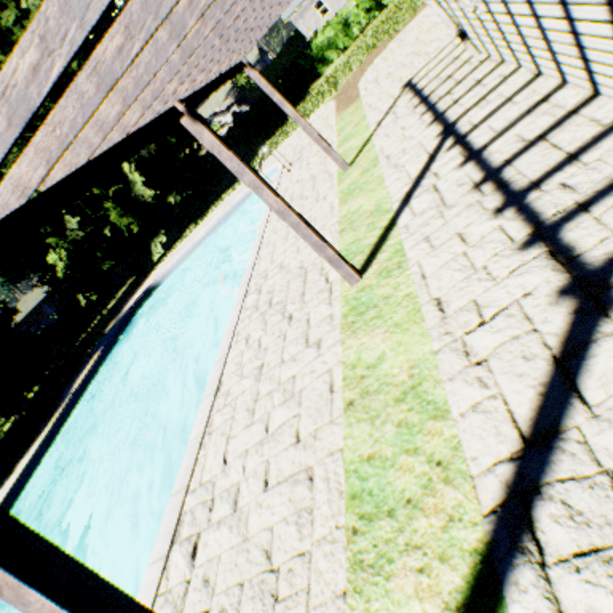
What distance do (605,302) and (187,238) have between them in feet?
72.9

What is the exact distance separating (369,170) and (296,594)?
7316 mm

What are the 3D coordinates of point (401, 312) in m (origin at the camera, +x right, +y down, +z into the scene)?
(0.91, 0.03, 5.25)

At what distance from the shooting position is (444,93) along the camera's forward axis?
360 inches

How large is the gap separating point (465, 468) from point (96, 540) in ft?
45.0

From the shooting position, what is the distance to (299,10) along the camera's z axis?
4507 centimetres

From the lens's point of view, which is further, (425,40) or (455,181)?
(425,40)

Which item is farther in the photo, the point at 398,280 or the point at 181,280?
the point at 181,280

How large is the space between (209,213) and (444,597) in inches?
909

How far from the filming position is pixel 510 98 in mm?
6871

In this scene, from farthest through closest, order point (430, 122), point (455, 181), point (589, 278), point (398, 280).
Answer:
point (430, 122), point (455, 181), point (398, 280), point (589, 278)

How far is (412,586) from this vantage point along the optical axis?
317 centimetres

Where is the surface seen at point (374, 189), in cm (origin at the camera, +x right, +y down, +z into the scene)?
(107, -196, 844)

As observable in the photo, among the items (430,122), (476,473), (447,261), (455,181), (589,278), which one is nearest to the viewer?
(476,473)

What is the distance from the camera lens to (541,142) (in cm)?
548

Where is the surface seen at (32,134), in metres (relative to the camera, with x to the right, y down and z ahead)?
(-13.48, -8.47, 23.00)

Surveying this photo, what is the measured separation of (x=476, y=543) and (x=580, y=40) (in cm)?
408

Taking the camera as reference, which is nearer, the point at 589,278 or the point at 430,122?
the point at 589,278

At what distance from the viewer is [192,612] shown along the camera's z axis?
444 centimetres

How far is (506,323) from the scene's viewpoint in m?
4.06

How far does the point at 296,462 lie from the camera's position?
4815mm

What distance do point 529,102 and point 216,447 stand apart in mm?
5603

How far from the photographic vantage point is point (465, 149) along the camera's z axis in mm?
6808
